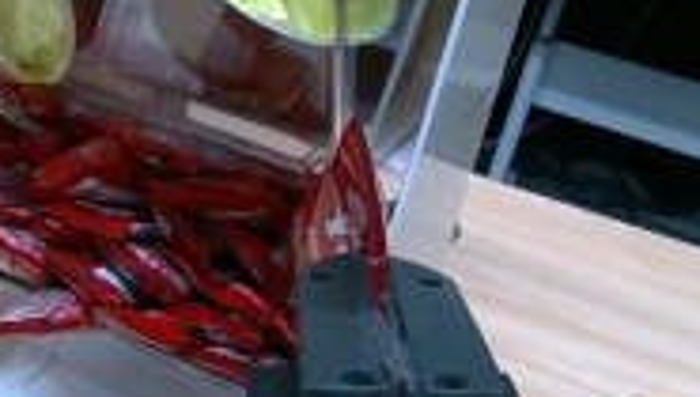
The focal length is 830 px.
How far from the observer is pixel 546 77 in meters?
1.89

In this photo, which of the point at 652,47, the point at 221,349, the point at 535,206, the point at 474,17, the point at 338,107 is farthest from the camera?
the point at 652,47

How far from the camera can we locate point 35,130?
0.24m

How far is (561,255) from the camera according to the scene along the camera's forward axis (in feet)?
1.52

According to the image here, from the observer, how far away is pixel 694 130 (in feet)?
5.92

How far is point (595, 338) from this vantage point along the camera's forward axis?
398mm

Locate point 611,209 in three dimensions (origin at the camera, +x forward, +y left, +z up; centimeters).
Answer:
(210.4, -64.8, -3.4)

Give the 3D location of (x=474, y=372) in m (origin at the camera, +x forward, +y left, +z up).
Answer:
(0.083, -0.013, -0.018)

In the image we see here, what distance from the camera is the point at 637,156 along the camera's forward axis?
2132 millimetres

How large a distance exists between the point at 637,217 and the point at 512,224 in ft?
5.64

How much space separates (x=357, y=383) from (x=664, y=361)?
13.70 inches

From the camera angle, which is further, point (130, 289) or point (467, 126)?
point (467, 126)

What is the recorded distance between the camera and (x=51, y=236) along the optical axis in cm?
22.2

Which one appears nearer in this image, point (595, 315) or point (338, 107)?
point (338, 107)

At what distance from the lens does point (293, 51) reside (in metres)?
0.17

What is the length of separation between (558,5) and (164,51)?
5.785 ft

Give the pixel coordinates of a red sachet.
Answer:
(346,217)

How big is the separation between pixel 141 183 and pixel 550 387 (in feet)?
0.71
